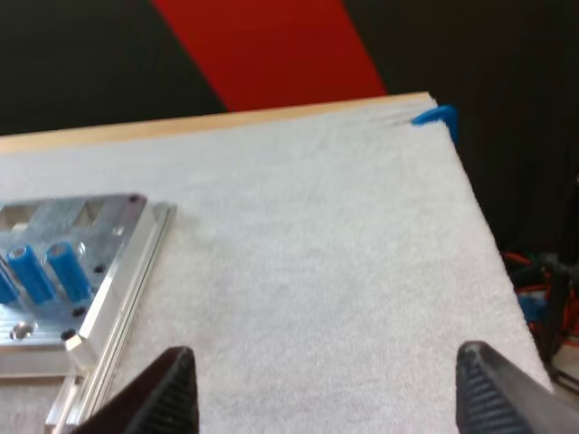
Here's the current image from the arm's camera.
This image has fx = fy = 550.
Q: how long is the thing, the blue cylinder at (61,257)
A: 0.049 meters, roughly.
